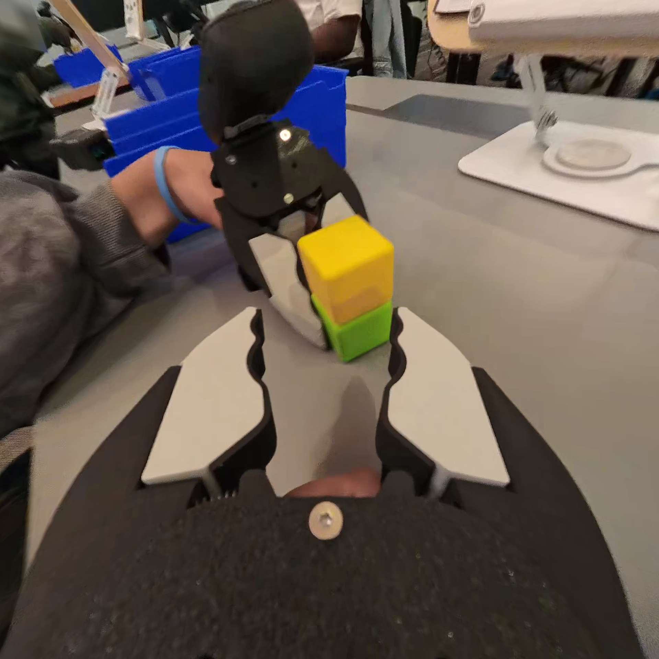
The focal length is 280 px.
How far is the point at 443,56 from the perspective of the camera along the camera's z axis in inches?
110.58

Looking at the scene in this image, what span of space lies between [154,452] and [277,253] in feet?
0.494

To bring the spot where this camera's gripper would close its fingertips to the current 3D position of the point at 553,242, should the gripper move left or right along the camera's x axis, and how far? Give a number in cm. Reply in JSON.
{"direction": "right", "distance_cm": 19.6}

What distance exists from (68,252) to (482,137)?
49.2 cm

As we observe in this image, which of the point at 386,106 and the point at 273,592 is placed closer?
the point at 273,592

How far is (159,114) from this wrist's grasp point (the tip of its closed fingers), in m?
0.464

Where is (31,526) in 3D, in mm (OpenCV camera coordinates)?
(-182, 121, 169)

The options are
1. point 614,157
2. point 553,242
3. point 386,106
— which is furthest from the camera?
point 386,106

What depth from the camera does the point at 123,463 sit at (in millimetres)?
62

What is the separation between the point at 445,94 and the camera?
1.682ft

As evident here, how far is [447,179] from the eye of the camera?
333 millimetres

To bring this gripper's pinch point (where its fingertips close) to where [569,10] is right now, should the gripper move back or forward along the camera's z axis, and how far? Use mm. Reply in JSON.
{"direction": "forward", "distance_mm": 38}

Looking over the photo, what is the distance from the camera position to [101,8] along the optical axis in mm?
2414

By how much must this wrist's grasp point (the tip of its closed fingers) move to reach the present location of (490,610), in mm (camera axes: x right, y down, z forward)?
(24, 50, -104)

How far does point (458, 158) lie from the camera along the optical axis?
0.360m

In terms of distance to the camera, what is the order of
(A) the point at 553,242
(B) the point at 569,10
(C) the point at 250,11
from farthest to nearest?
1. (A) the point at 553,242
2. (B) the point at 569,10
3. (C) the point at 250,11

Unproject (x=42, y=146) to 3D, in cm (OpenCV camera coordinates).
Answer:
(-158.3, -101.3, 152.6)

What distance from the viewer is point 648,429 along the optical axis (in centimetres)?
14.7

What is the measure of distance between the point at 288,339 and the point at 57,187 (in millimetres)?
234

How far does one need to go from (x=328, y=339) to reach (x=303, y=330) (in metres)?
0.021

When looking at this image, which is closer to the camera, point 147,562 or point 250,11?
point 147,562

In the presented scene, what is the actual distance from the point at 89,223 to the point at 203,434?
25.5 centimetres

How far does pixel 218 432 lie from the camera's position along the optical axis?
6.9 centimetres

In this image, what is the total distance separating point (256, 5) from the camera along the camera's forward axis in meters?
0.104

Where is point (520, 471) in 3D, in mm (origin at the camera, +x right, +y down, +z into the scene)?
(42, 31, 61)

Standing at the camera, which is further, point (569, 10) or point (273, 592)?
point (569, 10)

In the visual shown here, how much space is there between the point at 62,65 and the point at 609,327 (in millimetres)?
2155
